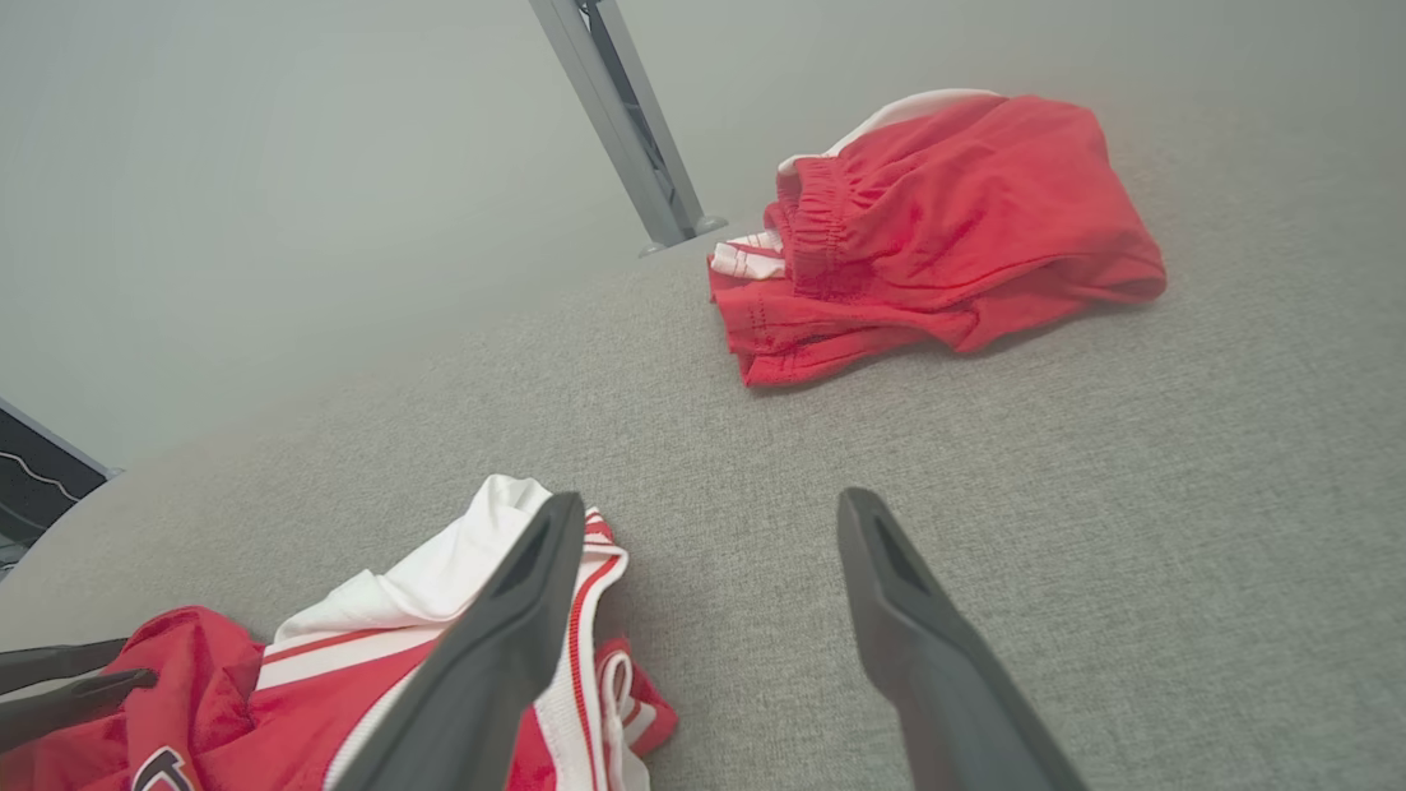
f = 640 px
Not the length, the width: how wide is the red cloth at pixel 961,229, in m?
0.154
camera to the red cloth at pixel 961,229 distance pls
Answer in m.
0.237
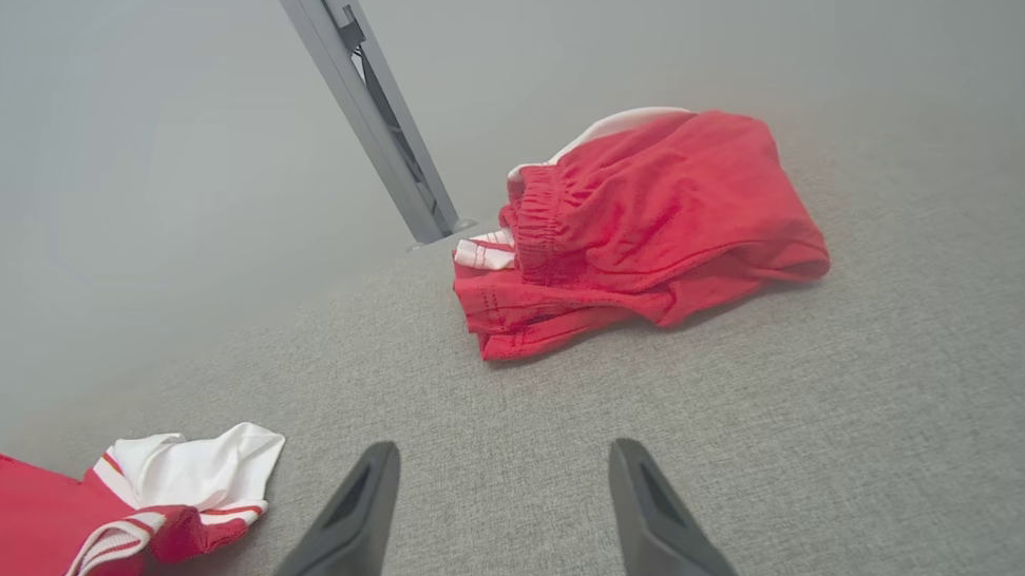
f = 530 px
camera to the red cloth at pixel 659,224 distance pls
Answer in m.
0.232
